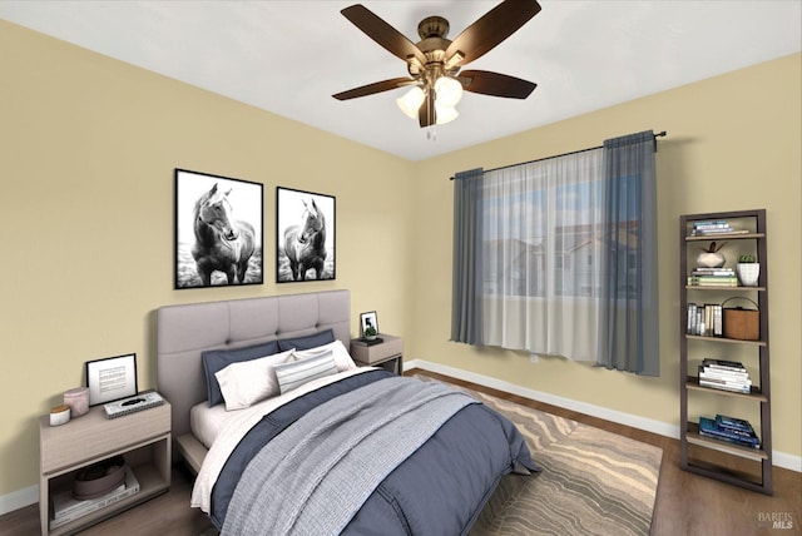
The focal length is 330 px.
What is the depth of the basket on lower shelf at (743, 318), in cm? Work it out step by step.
Endpoints: (741, 296), (741, 340)
Physical size ≈ 29.4 cm
Size in the image = 340 - 296 = 44 px
Depth = focal length × physical size / size in the image = 330 × 29.4 / 44 = 220.5 cm
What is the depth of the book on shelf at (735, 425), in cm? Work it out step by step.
Endpoints: (715, 418), (754, 429)
Physical size ≈ 27.5 cm
Size in the image = √((754 - 715)² + (429 - 418)²) = 41 px
Depth = focal length × physical size / size in the image = 330 × 27.5 / 41 = 221.3 cm
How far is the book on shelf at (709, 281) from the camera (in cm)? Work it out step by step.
Endpoints: (688, 280), (737, 281)
Physical size ≈ 34.2 cm
Size in the image = √((737 - 688)² + (281 - 280)²) = 49 px
Depth = focal length × physical size / size in the image = 330 × 34.2 / 49 = 230.3 cm
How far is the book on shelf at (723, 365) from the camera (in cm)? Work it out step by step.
Endpoints: (701, 362), (744, 366)
Physical size ≈ 30.0 cm
Size in the image = √((744 - 701)² + (366 - 362)²) = 43 px
Depth = focal length × physical size / size in the image = 330 × 30.0 / 43 = 230.2 cm
